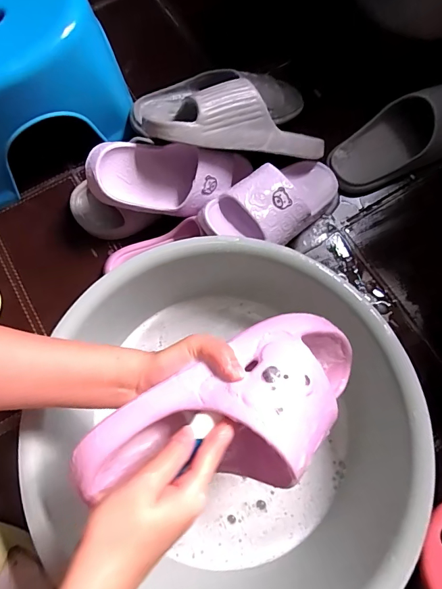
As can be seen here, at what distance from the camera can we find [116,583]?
0.783ft

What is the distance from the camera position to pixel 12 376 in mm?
304

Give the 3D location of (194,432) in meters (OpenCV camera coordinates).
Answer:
(-0.021, 0.103, 0.302)

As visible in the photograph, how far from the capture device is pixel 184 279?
536 millimetres

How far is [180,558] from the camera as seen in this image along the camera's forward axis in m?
0.47

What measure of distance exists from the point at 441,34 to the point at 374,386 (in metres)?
0.64

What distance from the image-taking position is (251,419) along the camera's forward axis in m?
0.29

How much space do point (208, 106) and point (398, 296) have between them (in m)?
0.38

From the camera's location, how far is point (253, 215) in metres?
0.49

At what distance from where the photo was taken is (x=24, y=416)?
15.02 inches

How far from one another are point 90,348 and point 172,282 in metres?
0.22

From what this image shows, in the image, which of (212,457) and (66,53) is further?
(66,53)

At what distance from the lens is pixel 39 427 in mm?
391

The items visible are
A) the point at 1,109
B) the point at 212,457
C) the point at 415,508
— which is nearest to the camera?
the point at 212,457

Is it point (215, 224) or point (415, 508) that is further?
point (215, 224)

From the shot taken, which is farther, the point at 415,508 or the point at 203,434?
the point at 415,508

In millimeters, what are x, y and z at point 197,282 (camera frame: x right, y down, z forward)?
(-33, -17, 539)

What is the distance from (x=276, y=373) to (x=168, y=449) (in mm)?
96

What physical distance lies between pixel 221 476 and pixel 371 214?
1.409 ft

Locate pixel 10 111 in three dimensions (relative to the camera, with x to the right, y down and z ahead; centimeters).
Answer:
(-26.2, -22.8, 45.7)

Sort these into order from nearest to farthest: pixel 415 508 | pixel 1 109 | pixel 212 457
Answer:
pixel 212 457 → pixel 415 508 → pixel 1 109

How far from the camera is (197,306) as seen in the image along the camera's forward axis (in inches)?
21.46

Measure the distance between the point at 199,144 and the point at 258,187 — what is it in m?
0.09
